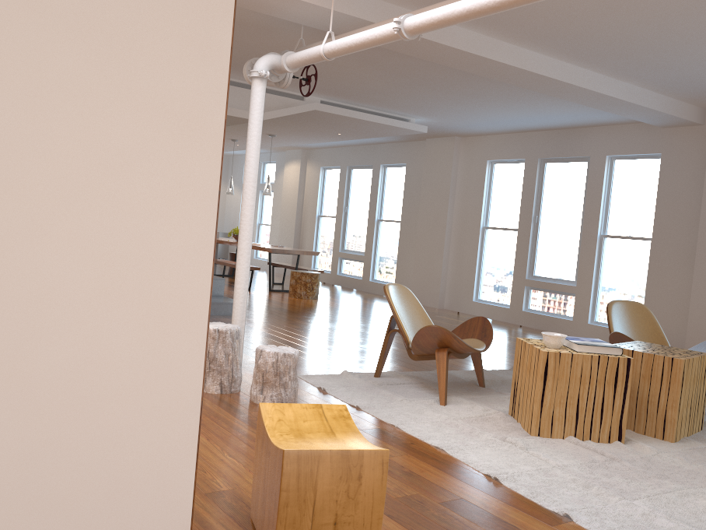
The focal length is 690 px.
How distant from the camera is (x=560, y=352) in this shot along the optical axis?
4.01 m

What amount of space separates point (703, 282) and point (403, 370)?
3.83 meters

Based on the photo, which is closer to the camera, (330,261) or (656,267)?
(656,267)

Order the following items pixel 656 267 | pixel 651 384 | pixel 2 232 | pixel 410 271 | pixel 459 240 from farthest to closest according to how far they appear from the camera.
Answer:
pixel 410 271 → pixel 459 240 → pixel 656 267 → pixel 651 384 → pixel 2 232

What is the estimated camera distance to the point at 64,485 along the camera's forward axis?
1.27 metres

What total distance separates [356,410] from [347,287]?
29.3 ft

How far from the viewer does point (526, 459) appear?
3606 mm

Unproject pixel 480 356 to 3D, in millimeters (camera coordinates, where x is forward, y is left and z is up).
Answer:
(5223, -962, -689)

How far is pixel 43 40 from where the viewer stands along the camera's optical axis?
118cm

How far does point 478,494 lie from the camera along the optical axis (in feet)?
10.0

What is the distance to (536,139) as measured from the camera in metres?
9.56

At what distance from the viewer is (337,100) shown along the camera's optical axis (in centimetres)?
861

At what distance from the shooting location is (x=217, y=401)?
418 cm

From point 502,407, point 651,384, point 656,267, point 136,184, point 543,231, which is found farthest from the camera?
point 543,231

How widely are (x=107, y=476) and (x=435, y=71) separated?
5947mm

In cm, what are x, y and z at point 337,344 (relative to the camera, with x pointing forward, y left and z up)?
(665, 15, -76)

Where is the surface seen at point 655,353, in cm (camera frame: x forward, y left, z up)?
(433, -190, -56)

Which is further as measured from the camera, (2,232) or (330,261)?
(330,261)

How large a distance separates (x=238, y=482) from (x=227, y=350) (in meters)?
1.54

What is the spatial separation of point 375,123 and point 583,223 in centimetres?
298

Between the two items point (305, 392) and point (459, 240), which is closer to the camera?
point (305, 392)

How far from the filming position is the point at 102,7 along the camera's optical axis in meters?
1.23

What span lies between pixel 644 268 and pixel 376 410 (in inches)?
205
